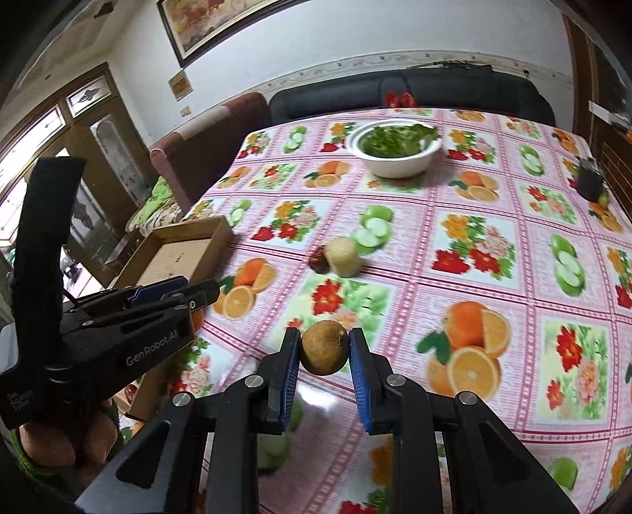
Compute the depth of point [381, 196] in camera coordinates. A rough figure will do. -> Approximately 32 cm
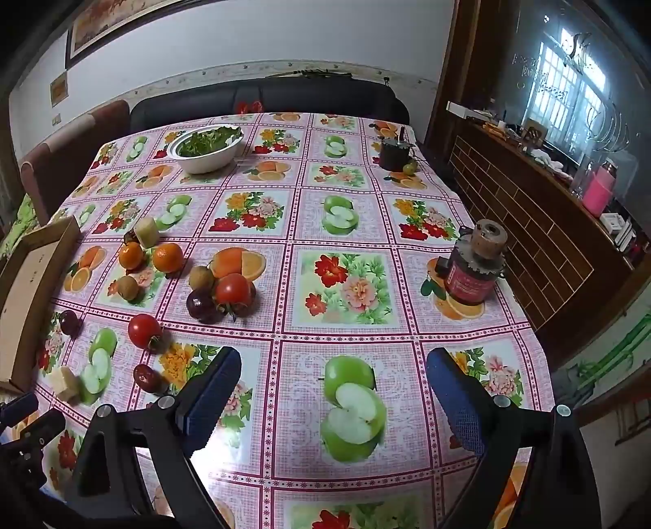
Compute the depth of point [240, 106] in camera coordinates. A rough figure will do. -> Approximately 110 cm
